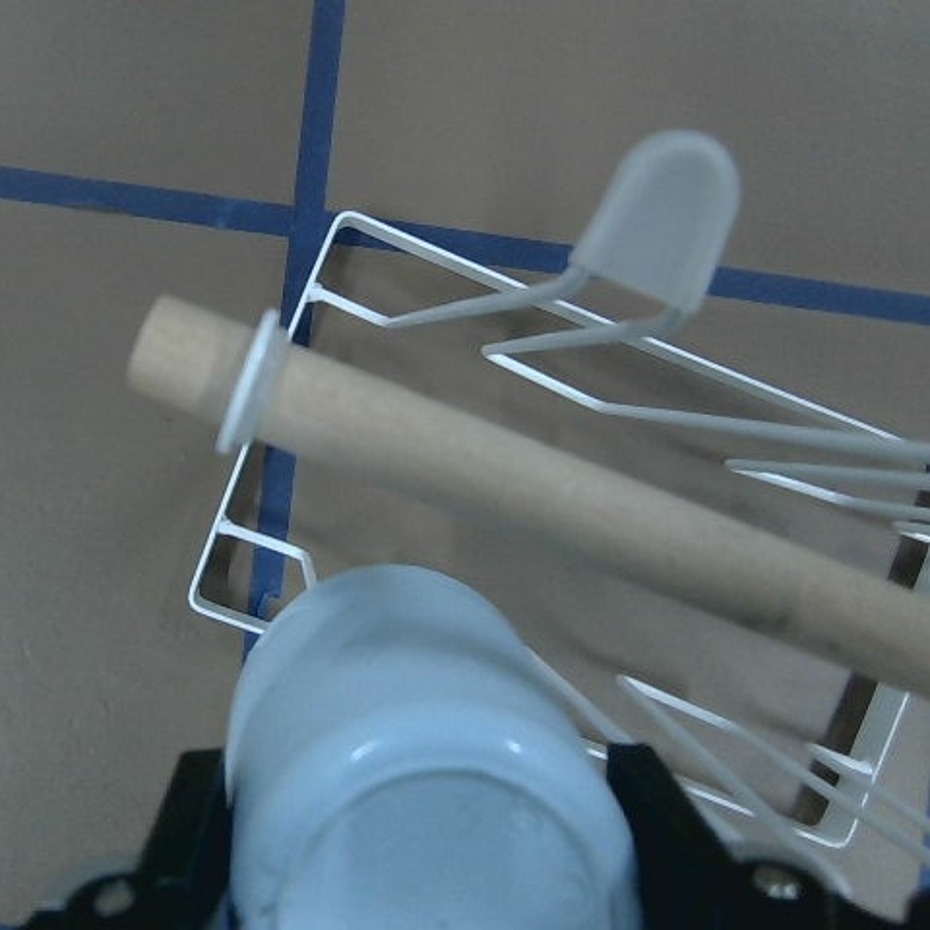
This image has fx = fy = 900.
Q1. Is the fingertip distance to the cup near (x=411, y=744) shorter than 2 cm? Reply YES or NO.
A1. NO.

